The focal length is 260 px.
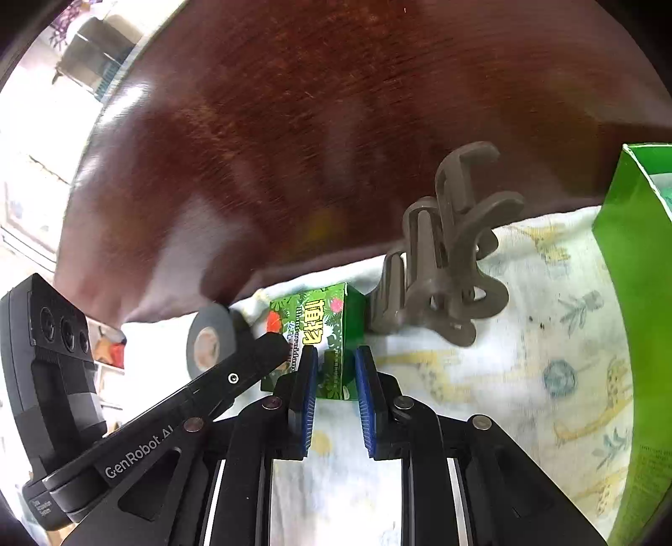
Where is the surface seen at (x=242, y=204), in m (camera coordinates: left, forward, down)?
(0.040, 0.105, -0.036)

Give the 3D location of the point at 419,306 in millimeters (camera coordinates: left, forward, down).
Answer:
(-25, 74, 6)

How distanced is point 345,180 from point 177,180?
7.1 cm

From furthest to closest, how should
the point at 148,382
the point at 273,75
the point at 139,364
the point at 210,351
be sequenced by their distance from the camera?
the point at 139,364
the point at 148,382
the point at 210,351
the point at 273,75

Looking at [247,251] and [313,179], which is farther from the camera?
[247,251]

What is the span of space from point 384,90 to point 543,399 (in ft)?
0.469

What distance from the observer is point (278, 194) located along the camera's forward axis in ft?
0.329

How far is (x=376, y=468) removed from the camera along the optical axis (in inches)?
4.37

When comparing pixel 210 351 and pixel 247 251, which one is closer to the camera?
pixel 247 251

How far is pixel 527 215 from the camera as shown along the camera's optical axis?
10.0cm

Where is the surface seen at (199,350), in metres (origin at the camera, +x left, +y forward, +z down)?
(0.107, 0.182, 0.050)

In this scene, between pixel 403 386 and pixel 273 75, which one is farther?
pixel 403 386

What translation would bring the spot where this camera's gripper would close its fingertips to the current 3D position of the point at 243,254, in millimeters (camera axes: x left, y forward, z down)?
(52, 9, -55)

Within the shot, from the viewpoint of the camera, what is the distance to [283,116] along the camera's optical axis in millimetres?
69

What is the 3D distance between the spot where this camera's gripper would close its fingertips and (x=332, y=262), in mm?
53

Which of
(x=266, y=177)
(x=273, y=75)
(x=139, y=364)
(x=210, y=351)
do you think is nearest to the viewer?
(x=273, y=75)

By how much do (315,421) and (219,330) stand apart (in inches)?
3.69

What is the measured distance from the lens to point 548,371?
0.088 meters

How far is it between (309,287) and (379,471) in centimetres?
11.2

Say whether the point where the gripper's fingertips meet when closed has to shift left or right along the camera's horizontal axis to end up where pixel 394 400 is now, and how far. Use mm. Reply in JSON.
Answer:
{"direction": "right", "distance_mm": 19}

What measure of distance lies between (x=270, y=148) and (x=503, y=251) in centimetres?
11.9

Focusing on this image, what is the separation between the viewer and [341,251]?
0.136 meters

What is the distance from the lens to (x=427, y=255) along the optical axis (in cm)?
6.6

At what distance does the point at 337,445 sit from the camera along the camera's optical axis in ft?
0.413

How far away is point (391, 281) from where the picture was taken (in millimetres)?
100

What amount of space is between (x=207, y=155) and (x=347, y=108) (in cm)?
5.4

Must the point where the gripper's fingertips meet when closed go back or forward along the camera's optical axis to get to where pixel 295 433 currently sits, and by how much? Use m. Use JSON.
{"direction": "back", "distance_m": 0.060}
